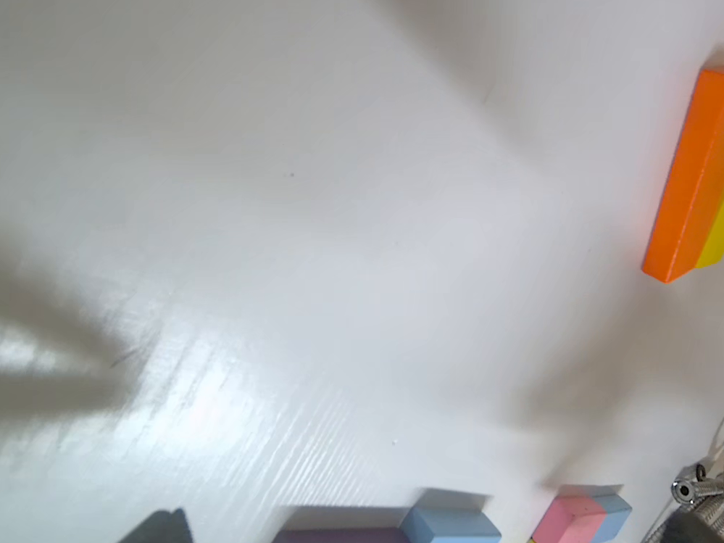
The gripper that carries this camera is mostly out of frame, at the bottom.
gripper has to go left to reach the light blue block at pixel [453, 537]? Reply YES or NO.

NO

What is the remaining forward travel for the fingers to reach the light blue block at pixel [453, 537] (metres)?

0.07 m

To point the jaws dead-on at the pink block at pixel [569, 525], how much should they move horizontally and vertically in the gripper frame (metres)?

0.09 m right / 0.17 m down

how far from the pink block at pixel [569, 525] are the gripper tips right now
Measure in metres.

0.23 m

